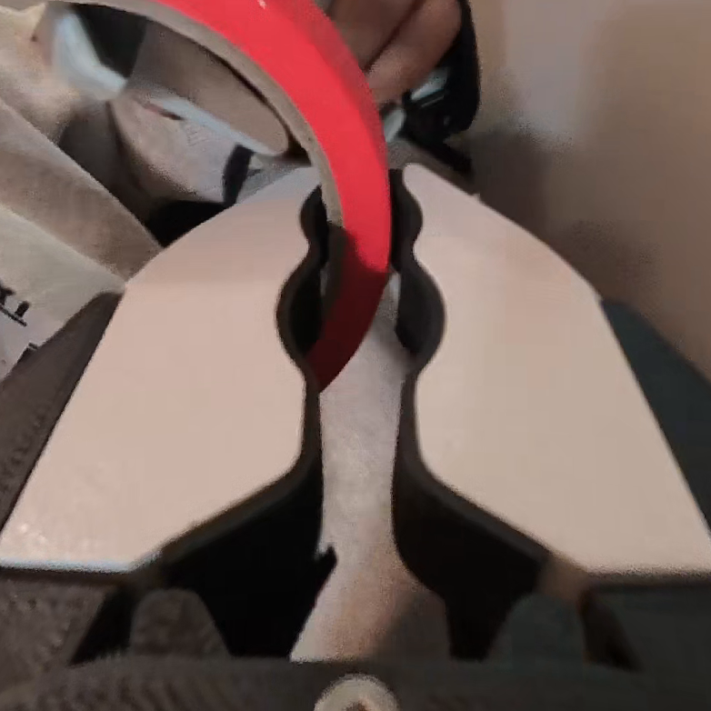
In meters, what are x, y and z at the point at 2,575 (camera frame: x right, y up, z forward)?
(-0.030, -0.018, 0.069)

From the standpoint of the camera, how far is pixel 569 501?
2.92 inches

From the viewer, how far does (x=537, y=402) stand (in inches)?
3.29

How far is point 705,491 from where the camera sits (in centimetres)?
7.5

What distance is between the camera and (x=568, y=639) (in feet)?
0.211

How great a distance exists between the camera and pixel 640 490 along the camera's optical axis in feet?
0.248

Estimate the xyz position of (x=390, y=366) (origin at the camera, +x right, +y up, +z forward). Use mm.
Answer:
(13, 0, 265)

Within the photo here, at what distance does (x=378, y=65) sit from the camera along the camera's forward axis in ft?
0.659

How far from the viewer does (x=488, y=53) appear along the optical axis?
0.266 metres

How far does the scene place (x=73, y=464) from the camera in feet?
0.251

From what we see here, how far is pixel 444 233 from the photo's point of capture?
10.8 cm
